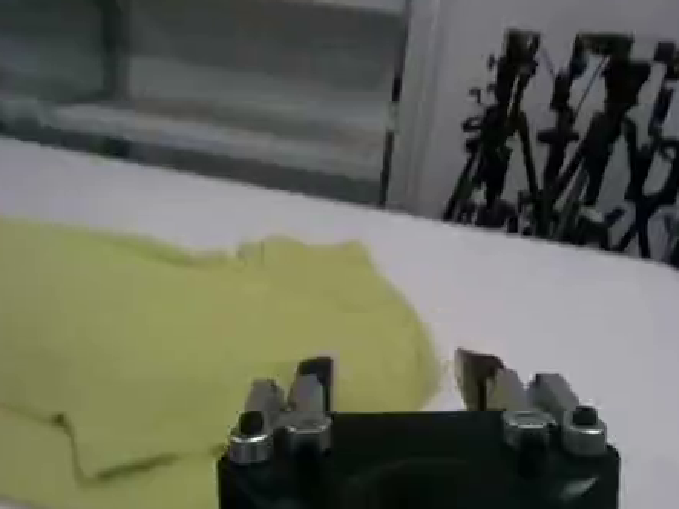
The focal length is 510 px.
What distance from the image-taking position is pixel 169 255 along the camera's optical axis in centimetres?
54.5

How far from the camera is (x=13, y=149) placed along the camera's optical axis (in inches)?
32.71

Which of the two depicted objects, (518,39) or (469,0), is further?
(469,0)

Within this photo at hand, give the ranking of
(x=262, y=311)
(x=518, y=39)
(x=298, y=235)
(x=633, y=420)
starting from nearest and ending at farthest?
(x=633, y=420)
(x=262, y=311)
(x=298, y=235)
(x=518, y=39)

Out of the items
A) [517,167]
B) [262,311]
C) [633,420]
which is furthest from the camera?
[517,167]

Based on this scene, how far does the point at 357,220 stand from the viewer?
691 millimetres

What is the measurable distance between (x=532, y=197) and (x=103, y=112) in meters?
1.142

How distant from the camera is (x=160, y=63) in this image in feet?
5.284

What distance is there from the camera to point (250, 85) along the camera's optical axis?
5.142 feet

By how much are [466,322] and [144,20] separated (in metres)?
1.502

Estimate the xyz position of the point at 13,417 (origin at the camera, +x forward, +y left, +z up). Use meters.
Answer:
(0.354, 0.215, -0.108)

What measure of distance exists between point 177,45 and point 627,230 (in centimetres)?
145.2

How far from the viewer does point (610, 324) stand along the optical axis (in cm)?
50.3

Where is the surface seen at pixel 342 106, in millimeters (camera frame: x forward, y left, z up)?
(1522, -13, 439)

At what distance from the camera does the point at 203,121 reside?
1401 millimetres

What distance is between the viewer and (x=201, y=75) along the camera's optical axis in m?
1.593

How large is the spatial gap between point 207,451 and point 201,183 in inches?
19.70

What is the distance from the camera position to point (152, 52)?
1.604 m

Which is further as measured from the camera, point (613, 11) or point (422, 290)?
point (613, 11)

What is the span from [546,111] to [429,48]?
0.400m

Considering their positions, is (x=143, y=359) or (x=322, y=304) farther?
(x=322, y=304)

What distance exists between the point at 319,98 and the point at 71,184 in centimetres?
94.2

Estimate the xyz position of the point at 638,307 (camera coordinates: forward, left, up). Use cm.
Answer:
(54.1, -33.8, -6.0)
